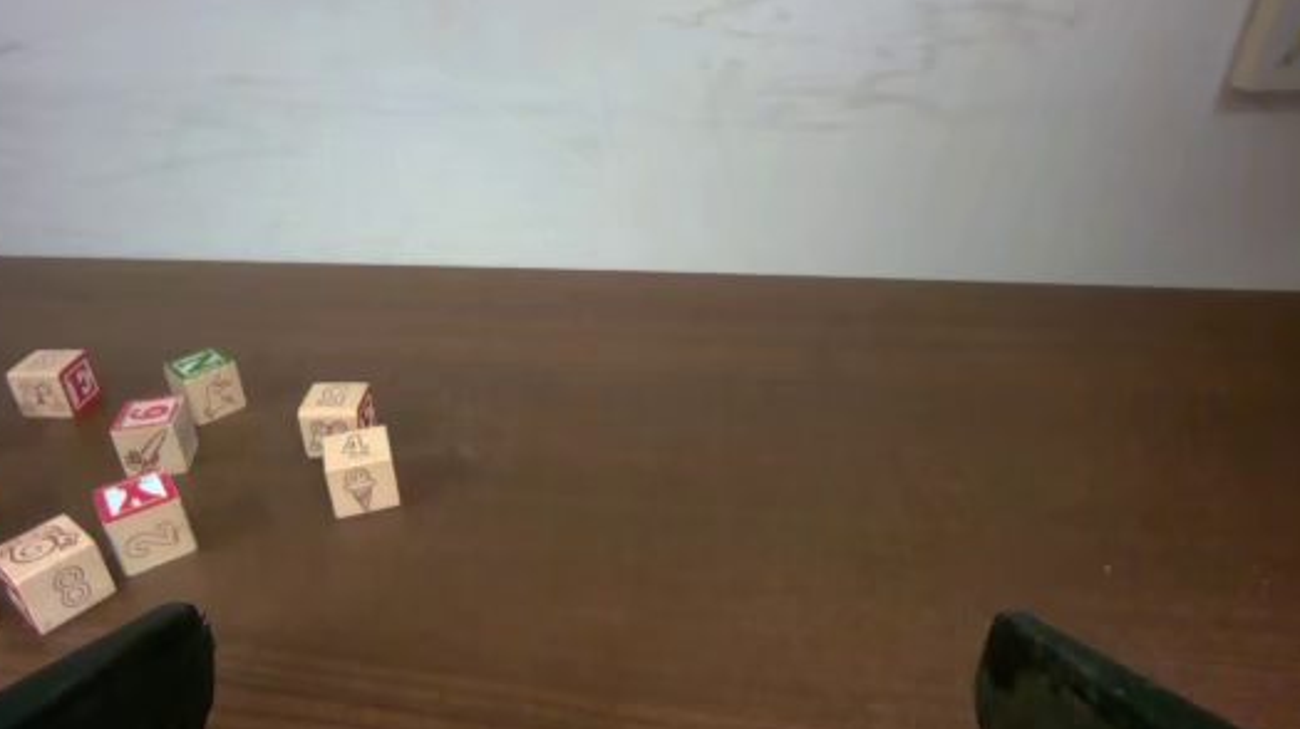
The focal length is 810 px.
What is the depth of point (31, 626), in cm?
32.7
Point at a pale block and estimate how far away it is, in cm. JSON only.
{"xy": [48, 566], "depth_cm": 31.8}
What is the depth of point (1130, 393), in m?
0.465
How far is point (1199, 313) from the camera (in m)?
0.553
